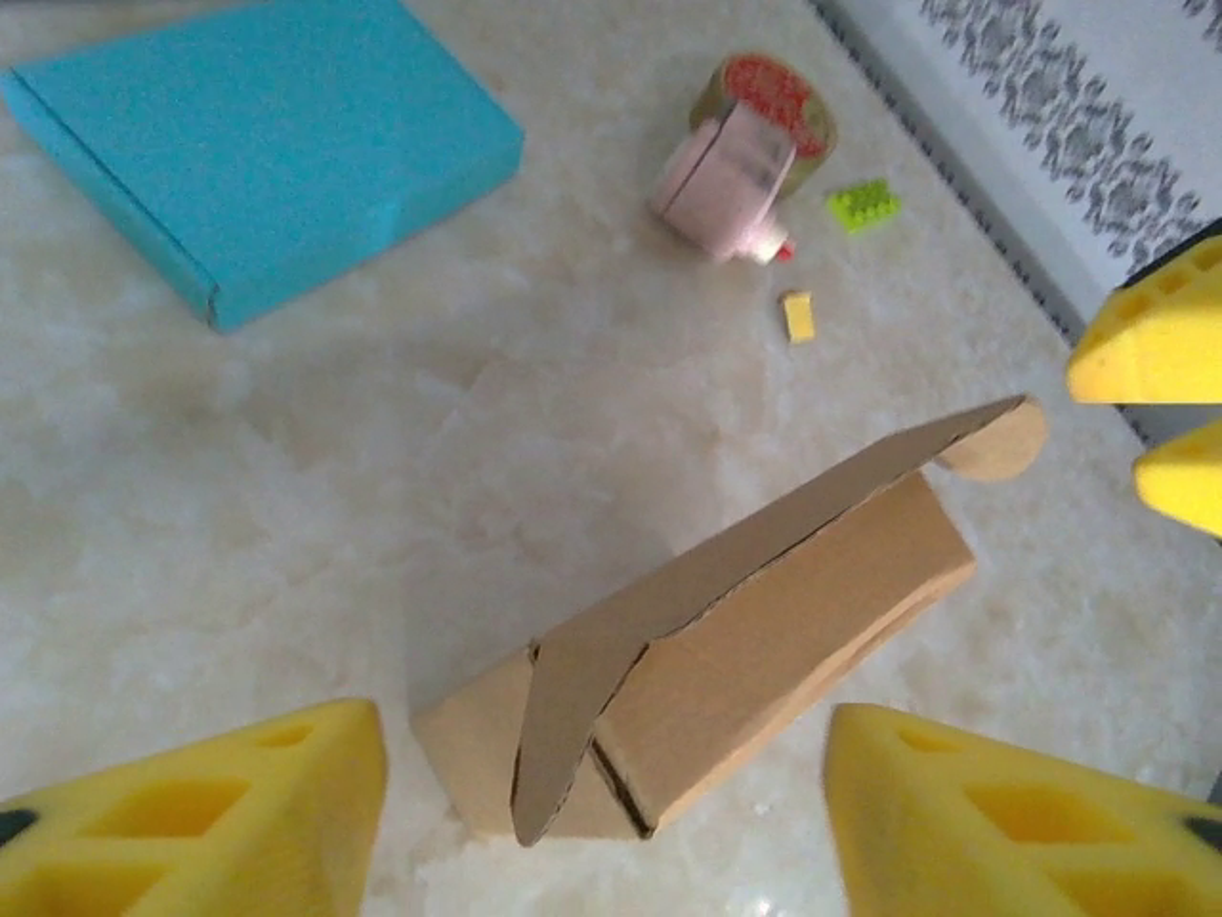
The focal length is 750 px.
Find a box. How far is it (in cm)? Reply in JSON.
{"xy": [829, 562], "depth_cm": 21.6}
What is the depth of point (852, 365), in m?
0.499
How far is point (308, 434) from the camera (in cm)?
33.0
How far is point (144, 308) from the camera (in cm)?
32.3
